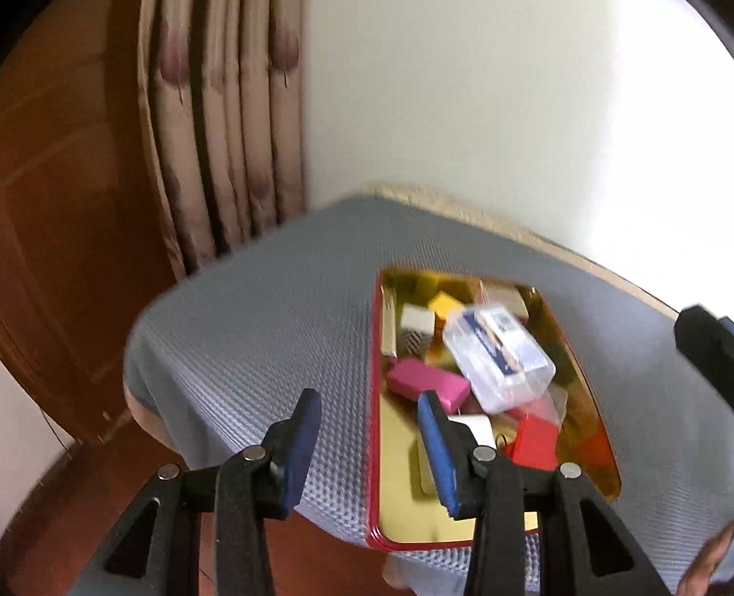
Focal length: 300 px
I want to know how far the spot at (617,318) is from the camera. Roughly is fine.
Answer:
About 324 millimeters.
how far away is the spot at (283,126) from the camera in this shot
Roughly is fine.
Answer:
About 657 millimeters.
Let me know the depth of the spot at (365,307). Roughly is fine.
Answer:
About 310 millimeters.
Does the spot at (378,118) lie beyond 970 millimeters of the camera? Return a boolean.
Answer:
False
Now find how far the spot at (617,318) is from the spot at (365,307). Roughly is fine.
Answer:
About 368 millimeters.
